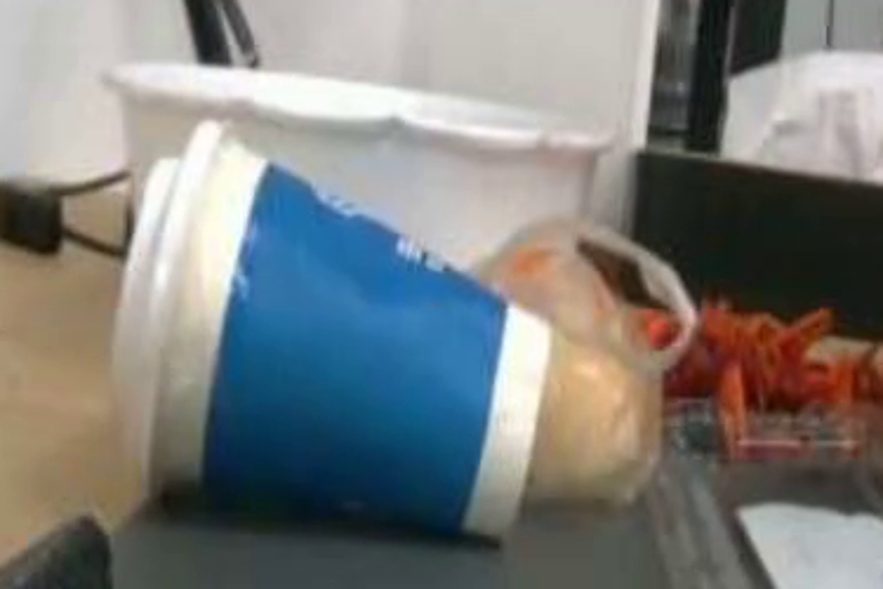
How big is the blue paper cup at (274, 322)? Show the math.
Actual size ≈ 12.2 cm
Edge pixels: (123, 295), (542, 372)
Size in the image = √((542 − 123)² + (372 − 295)²) = 426 px
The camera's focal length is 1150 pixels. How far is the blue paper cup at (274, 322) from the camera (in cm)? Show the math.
Distance from the camera = focal length × actual size ÷ size in the image = 1150 × 12.2 ÷ 426 = 32.9 cm
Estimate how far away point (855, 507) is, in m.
0.395
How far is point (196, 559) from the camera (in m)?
0.317
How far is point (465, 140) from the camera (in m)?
0.417
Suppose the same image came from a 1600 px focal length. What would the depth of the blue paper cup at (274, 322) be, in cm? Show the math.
Distance from the camera = focal length × actual size ÷ size in the image = 1600 × 12.2 ÷ 426 = 45.8 cm
